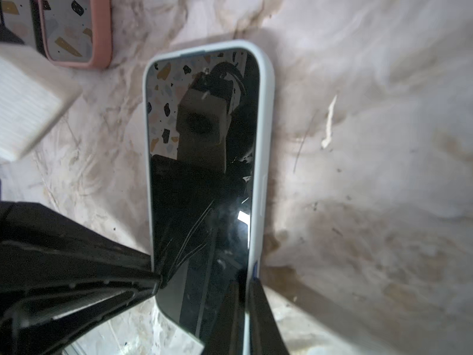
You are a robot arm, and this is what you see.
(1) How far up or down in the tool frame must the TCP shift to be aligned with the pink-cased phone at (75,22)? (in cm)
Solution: In the gripper frame, the vertical correction needed to align with the pink-cased phone at (75,22) is 11.3 centimetres up.
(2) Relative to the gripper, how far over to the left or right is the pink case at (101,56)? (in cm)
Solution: Roughly 9.0 centimetres to the left for the pink case at (101,56).
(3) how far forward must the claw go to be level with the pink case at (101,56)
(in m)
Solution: About 0.085 metres.
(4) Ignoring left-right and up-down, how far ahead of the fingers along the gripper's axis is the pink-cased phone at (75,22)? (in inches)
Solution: Approximately 3.8 inches.
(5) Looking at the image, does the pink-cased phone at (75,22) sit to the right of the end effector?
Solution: No
